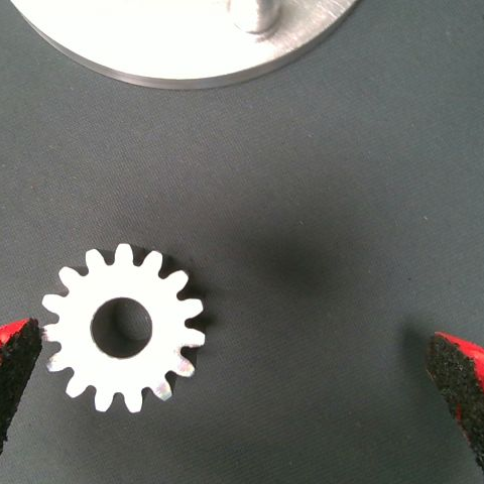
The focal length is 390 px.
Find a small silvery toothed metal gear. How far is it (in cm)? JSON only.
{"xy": [122, 279], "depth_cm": 10.3}
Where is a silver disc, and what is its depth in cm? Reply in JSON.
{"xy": [170, 44], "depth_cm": 11.9}
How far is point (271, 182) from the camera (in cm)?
12.3
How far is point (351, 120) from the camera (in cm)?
12.2
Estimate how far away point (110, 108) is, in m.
0.125
